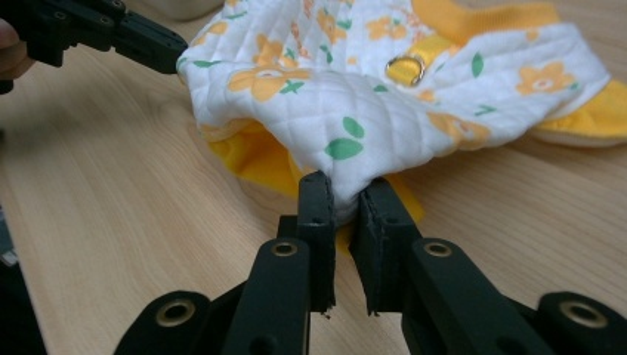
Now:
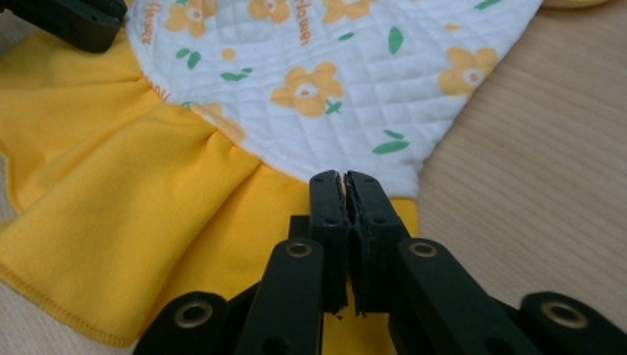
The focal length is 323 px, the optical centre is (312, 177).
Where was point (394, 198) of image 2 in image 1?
hidden
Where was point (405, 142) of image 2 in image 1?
moved
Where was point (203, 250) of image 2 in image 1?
hidden
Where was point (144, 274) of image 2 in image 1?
hidden
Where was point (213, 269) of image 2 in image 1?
hidden
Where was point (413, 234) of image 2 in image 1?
hidden
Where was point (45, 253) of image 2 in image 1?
hidden
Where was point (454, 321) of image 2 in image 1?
on the gripper
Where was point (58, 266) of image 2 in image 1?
hidden
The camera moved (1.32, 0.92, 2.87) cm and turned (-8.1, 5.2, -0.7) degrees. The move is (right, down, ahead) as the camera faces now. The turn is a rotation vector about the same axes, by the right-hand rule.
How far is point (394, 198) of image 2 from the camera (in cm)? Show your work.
Same point in image 1: hidden, so can't triangulate
Depth ~ 11.9 cm
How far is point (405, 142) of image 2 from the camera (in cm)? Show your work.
Same point in image 1: it moved, so can't triangulate
Depth ~ 13.0 cm
